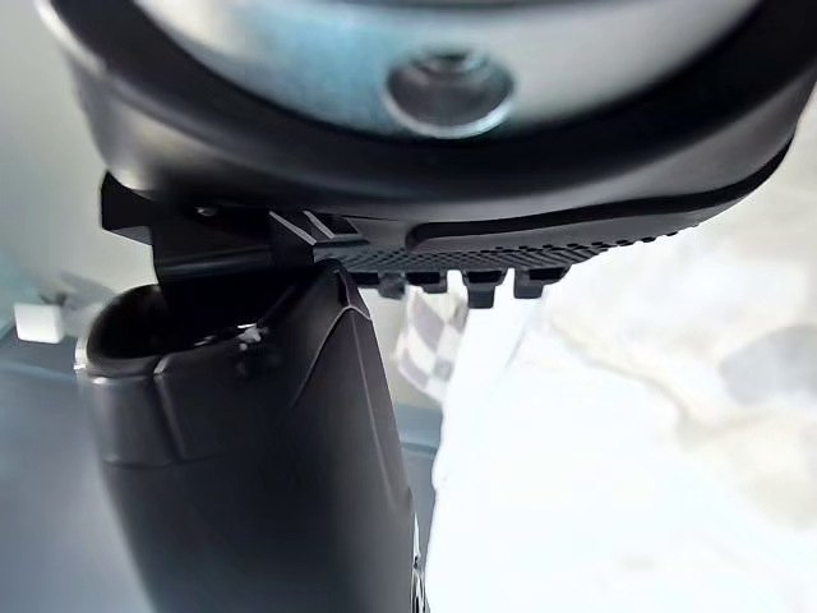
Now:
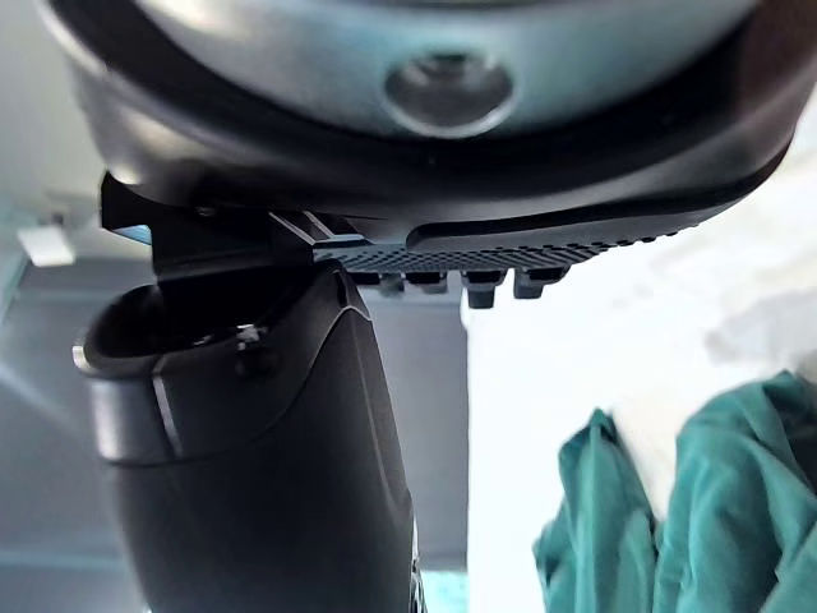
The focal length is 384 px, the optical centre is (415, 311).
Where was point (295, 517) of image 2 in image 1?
on the gripper
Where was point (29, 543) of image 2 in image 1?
out of view
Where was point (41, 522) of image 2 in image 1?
out of view
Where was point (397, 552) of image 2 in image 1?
on the gripper
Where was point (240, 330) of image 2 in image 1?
on the gripper
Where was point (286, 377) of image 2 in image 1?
on the gripper
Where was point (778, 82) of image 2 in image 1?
on the gripper
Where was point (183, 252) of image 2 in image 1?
on the gripper
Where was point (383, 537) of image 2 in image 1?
on the gripper
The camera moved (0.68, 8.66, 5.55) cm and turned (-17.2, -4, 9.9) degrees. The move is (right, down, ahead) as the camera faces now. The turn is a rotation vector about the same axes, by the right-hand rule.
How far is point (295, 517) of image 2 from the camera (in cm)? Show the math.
Same point in image 1: it moves with the camera, so can't triangulate
Depth by eye ≈ 5.7 cm
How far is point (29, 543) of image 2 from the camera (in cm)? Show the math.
Same point in image 1: out of view, so can't triangulate
Depth by eye ≈ 100.0 cm
